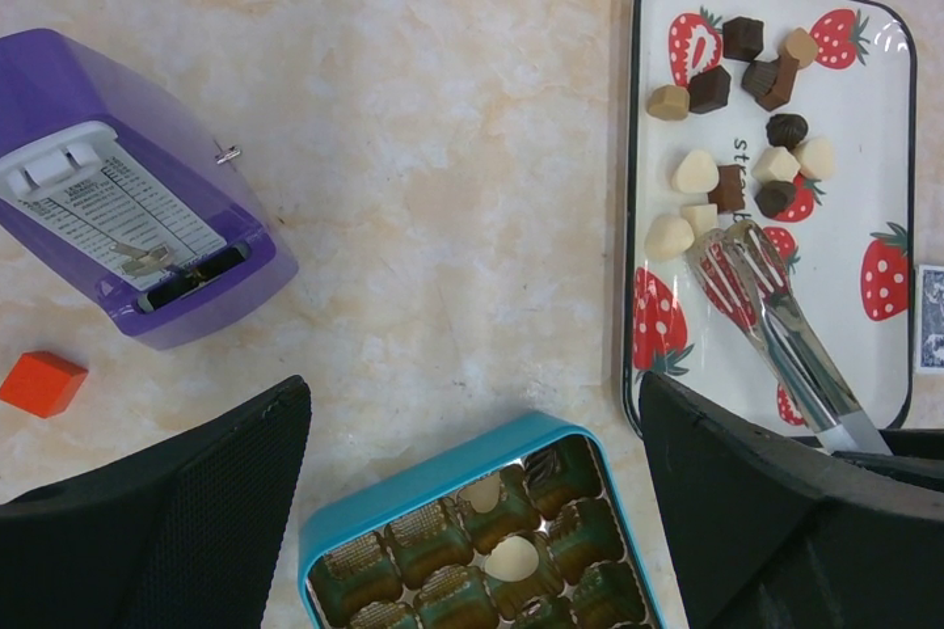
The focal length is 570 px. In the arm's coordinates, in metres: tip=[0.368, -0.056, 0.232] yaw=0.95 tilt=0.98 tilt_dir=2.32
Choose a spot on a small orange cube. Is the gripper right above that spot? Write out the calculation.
Small orange cube: at (39, 383)
Going straight down, the gripper lands at: (377, 371)
Offset right in the image ~ -0.171 m
Offset up in the image ~ -0.005 m
Image right, in the arm's axes = (cos(yaw), sin(yaw)) = (cos(0.95), sin(0.95)) = (0.582, 0.813)
Image up, in the arm's axes = (-sin(yaw), cos(yaw)) = (-0.813, 0.582)
Move = offset right * image right + offset up * image up = -0.171 * (0.582, 0.813) + (-0.005) * (-0.813, 0.582) = (-0.095, -0.142) m
Target = tip + move = (0.368, -0.056) + (-0.095, -0.142) = (0.273, -0.198) m
Distance to move = sqrt((-0.095)**2 + (-0.142)**2) = 0.171 m
Lined up (within 0.02 m)? 0.171 >= 0.02, so no
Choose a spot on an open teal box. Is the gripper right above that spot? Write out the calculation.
Open teal box: at (434, 476)
Going straight down, the gripper lands at: (377, 371)
Offset right in the image ~ 0.029 m
Offset up in the image ~ -0.059 m
Image right, in the arm's axes = (cos(yaw), sin(yaw)) = (cos(0.95), sin(0.95)) = (0.582, 0.813)
Image up, in the arm's axes = (-sin(yaw), cos(yaw)) = (-0.813, 0.582)
Move = offset right * image right + offset up * image up = 0.029 * (0.582, 0.813) + (-0.059) * (-0.813, 0.582) = (0.065, -0.011) m
Target = tip + move = (0.368, -0.056) + (0.065, -0.011) = (0.433, -0.067) m
Distance to move = sqrt(0.065**2 + (-0.011)**2) = 0.066 m
Lined up (within 0.02 m)? 0.066 >= 0.02, so no
